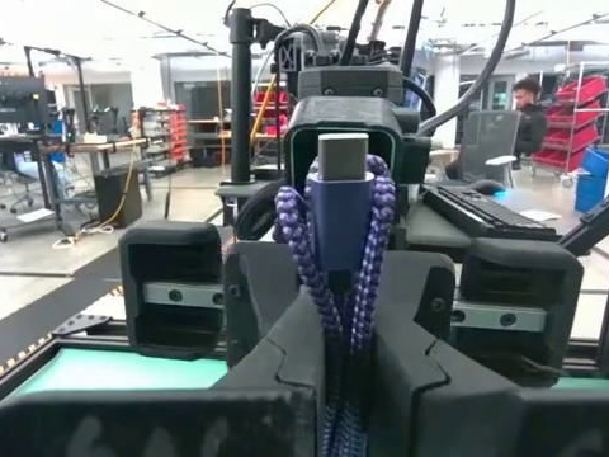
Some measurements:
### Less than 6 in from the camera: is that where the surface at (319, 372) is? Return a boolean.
true

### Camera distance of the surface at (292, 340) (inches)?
The surface at (292, 340) sits about 2.9 in away.

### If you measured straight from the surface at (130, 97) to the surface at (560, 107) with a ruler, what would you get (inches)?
Estimated: 209.4 in.

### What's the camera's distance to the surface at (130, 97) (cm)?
About 510.7 cm.

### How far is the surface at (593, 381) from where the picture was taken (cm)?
The surface at (593, 381) sits about 50.8 cm away.

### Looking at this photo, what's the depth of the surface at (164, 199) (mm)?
Roughly 5057 mm.

